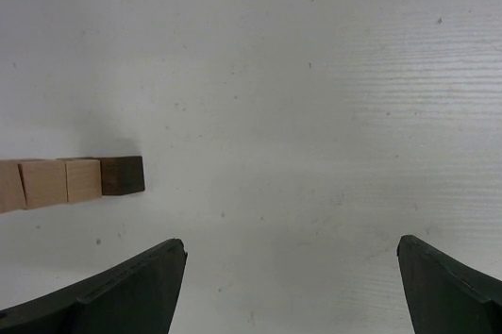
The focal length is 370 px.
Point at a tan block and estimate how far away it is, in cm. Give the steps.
Location: (11, 189)
Edges: (13, 161), (13, 209)
Apparent size = 209 − 161 = 48 px
Real size ≈ 2.9 cm
Distance from the camera = focal length × real size / apparent size = 370 × 2.9 / 48 = 22.4 cm
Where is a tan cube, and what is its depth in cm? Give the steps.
Location: (82, 171)
Edges: (82, 160), (84, 200)
Apparent size = √((84 − 82)² + (200 − 160)²) = 40 px
Real size ≈ 2.9 cm
Distance from the camera = focal length × real size / apparent size = 370 × 2.9 / 40 = 26.8 cm
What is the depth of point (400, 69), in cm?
24.1
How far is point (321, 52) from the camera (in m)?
0.253
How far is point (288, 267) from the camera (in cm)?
28.4
